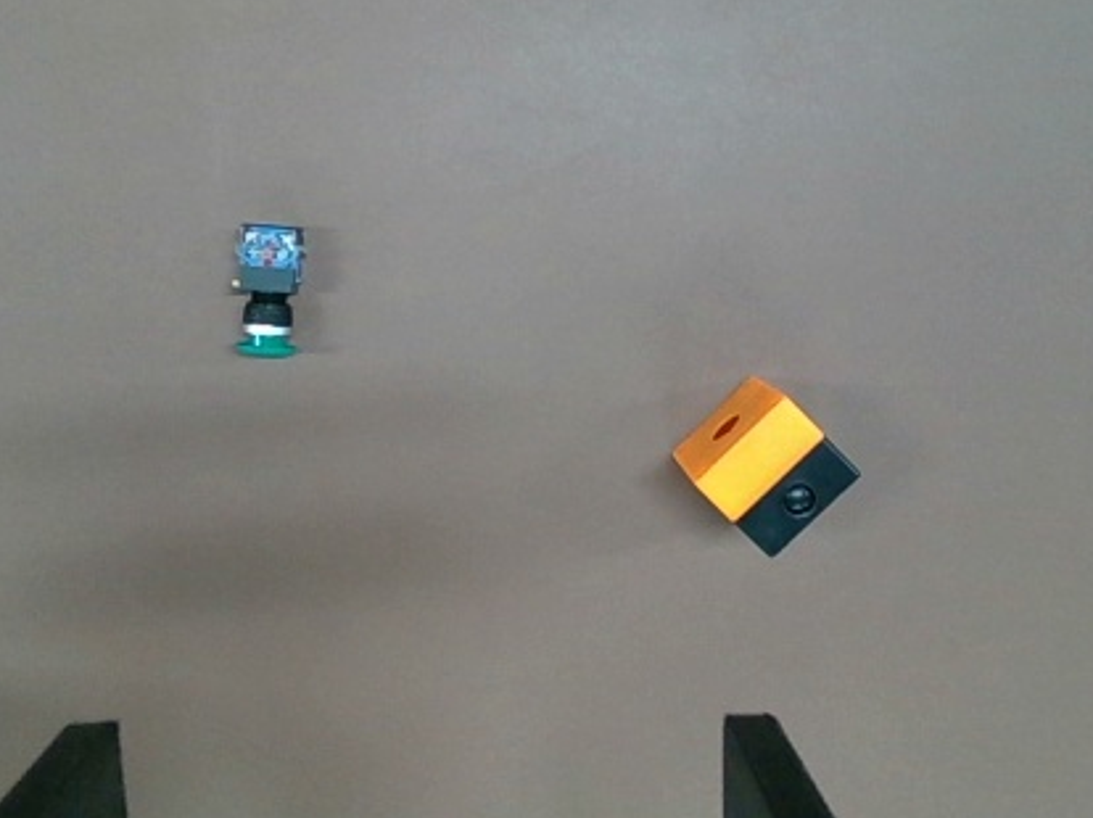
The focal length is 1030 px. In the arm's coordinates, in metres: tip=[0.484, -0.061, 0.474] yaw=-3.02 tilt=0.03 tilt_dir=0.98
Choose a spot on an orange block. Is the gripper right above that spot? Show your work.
Orange block: pixel (759, 436)
Where the gripper would land: (480, 354)
Offset right in the picture: about 0.156 m
Offset up in the picture: about -0.039 m
Picture right, in the arm's axes = (cos(yaw), sin(yaw)) = (cos(-3.02), sin(-3.02)) = (-0.993, -0.121)
Picture up, in the arm's axes = (-sin(yaw), cos(yaw)) = (0.121, -0.993)
Move = offset right * picture right + offset up * picture up = 0.156 * (-0.993, -0.121) + (-0.039) * (0.121, -0.993) = (-0.160, 0.020) m
Target = tip + move = (0.484, -0.061) + (-0.160, 0.020) = (0.324, -0.041) m
Distance to move = sqrt((-0.160)^2 + 0.020^2) = 0.161 m
Lined up (within 0.02 m)? 0.161 >= 0.02, so no
